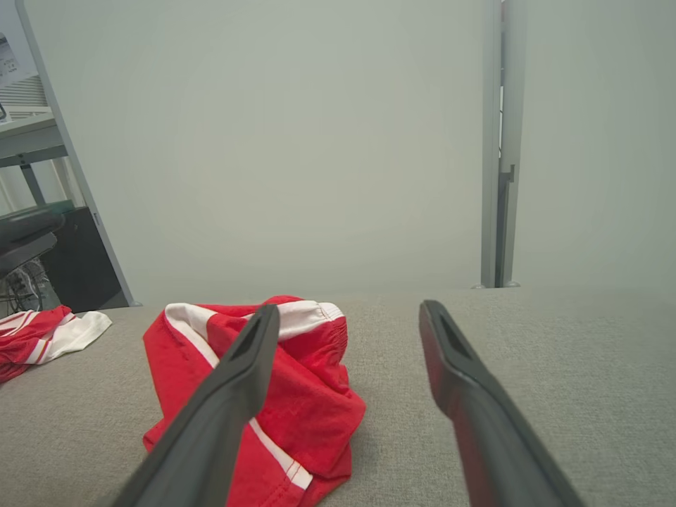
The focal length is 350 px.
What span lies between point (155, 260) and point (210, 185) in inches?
11.11

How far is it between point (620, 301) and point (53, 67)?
3.877 ft

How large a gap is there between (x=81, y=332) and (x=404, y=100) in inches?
26.96

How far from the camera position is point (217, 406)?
0.225ft

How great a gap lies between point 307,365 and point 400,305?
25.3cm

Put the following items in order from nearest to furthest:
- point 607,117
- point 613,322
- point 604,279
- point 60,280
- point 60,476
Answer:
point 60,476, point 613,322, point 607,117, point 604,279, point 60,280

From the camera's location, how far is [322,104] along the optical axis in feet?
2.413

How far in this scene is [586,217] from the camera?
0.705 metres

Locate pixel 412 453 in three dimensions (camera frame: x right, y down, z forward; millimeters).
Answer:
(55, 146, 243)

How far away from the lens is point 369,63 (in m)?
0.695

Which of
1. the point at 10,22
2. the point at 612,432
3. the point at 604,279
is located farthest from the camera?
the point at 10,22

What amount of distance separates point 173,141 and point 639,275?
1065 millimetres

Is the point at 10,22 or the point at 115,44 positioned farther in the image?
the point at 10,22

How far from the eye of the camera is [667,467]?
8.04 inches

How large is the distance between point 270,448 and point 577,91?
767 millimetres

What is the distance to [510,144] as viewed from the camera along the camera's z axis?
27.39 inches

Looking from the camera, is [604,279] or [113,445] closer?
[113,445]

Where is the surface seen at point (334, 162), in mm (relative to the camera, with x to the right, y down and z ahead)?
(-8, -194, 768)

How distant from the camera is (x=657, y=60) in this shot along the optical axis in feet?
1.954

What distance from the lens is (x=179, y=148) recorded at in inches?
32.40

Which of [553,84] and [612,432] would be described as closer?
[612,432]

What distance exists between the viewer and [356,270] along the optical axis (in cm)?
83.9

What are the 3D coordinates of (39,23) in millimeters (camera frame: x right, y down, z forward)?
(-660, -508, 789)
